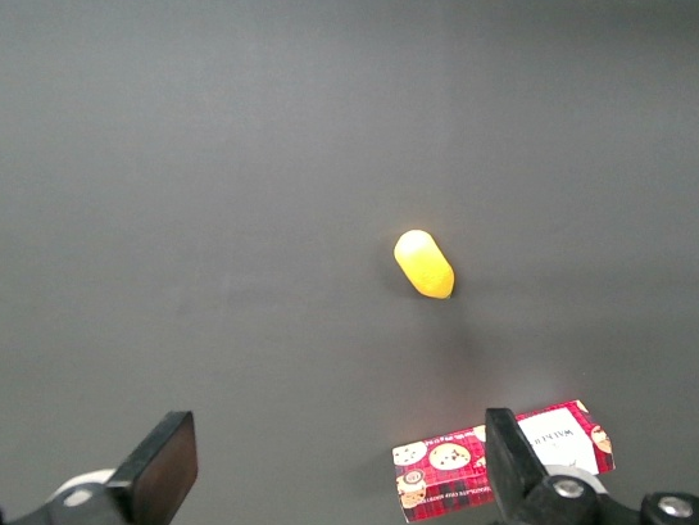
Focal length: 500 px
- Depth reading at the red cookie box at <458, 471>?
- about 0.567 m
- In this picture, how far from the camera is pixel <395, 51>?
- about 0.538 m
- whats closer to the camera pixel <498, 8> or pixel <198, 439>
- pixel <498, 8>
- Find the distance between pixel <372, 388> and the red cookie box at <458, 471>.
- about 0.137 m
- Distance of pixel <3, 268> from the lens?
- about 0.600 m
- Estimate the camera's range to pixel <564, 230>.
- about 0.571 m
